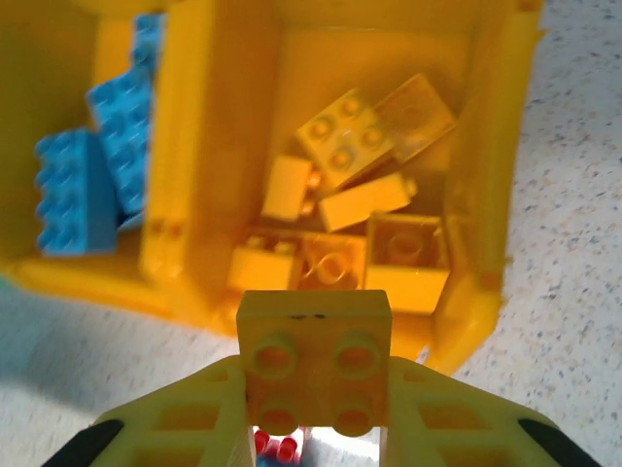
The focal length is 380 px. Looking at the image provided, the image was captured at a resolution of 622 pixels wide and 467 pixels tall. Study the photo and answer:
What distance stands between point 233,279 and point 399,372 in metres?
0.117

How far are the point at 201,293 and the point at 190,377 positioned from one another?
0.289ft

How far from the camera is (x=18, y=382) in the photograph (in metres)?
0.267

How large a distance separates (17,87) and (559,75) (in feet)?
0.892

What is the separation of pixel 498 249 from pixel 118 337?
233 mm

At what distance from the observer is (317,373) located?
82mm

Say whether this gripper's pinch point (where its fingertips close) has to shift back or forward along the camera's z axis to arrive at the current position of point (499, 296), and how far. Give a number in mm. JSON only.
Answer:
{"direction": "forward", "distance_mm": 31}

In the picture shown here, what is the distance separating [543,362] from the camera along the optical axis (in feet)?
0.632

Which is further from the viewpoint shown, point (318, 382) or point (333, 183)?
point (333, 183)

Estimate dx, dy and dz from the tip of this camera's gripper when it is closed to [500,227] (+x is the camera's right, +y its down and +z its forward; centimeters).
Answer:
(6.0, -3.8, 3.0)

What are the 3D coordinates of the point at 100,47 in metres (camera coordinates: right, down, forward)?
(-0.129, -0.116, 0.229)

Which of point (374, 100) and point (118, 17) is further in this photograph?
point (118, 17)

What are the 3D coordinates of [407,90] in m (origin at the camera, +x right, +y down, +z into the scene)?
(0.047, -0.072, 0.187)

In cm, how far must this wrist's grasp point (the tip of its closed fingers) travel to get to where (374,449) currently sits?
15.2

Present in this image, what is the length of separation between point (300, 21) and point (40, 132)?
0.155 m

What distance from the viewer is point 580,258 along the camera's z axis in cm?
18.6

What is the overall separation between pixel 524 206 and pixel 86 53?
26.2cm

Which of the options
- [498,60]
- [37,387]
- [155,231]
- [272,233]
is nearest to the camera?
[498,60]

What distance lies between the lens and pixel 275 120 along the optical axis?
21.2cm

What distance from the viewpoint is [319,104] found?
0.207 metres

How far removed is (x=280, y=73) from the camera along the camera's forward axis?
21.0 cm

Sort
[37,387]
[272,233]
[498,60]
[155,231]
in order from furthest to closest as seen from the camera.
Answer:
[37,387] > [272,233] > [155,231] > [498,60]

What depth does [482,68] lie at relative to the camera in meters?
0.146

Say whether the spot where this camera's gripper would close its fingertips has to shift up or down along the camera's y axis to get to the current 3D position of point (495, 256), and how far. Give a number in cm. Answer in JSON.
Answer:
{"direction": "up", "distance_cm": 2.8}

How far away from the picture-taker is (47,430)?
26.4cm

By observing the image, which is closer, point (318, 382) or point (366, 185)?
point (318, 382)

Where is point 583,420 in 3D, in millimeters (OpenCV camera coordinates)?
(137, 92, 190)
